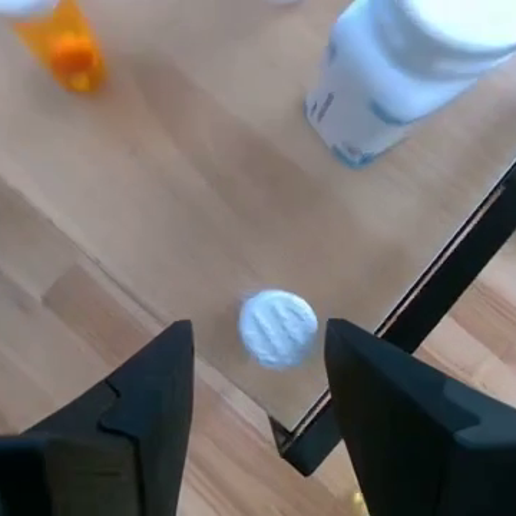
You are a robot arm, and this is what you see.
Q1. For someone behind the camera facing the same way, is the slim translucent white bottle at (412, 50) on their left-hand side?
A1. no

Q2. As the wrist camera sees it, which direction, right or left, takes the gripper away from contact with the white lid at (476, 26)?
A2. left

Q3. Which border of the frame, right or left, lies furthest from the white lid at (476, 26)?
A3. left

